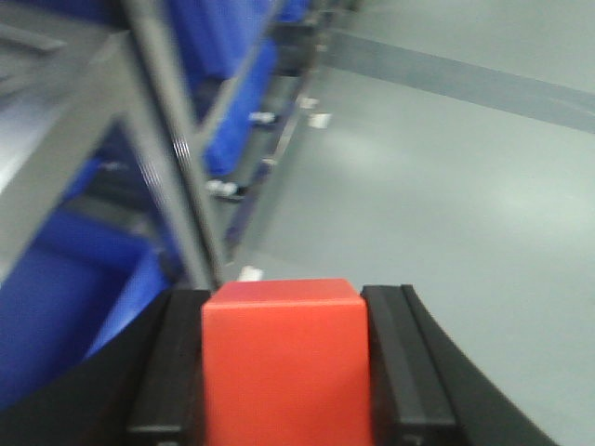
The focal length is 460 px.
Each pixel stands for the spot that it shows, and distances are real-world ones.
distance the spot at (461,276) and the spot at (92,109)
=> 109.7 cm
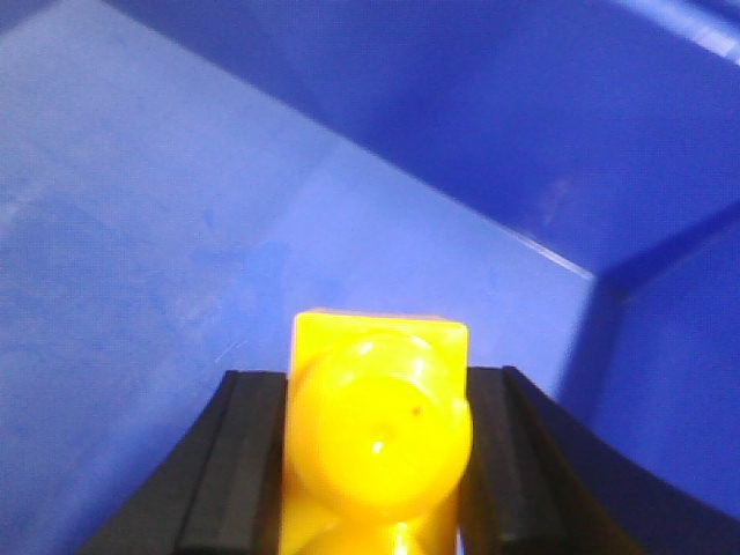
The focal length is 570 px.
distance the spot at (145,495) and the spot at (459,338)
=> 5.5 cm
